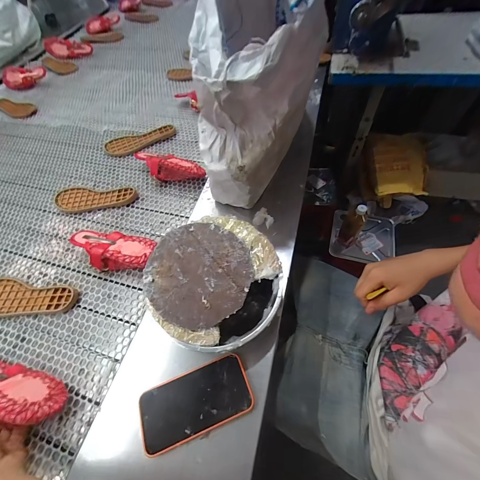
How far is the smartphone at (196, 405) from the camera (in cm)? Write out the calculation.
Edge pixels: (141, 429), (248, 380)
Physical span parallel to the image plane: about 17.6 cm
Apparent span = sqrt((248 - 141)^2 + (429 - 380)^2) = 118 px
Focal length: about 230 px
Depth = focal length * physical span / apparent span = 230 * 17.6 / 118 = 34.3 cm
